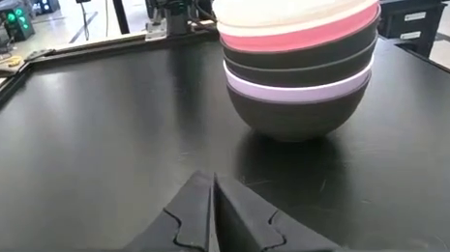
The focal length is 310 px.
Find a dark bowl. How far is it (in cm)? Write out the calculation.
Location: (292, 123)
Edge pixels: (239, 115), (355, 109)
Span in the image = sqrt((355 - 239)^2 + (115 - 109)^2) = 116 px
Actual span ≈ 11.3 cm
Depth = focal length * actual span / span in the image = 310 * 11.3 / 116 = 30.2 cm
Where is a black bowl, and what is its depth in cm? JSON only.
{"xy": [325, 53], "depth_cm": 26.0}
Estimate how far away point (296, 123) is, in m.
0.30
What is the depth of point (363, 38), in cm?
26.4
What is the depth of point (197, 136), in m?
0.40
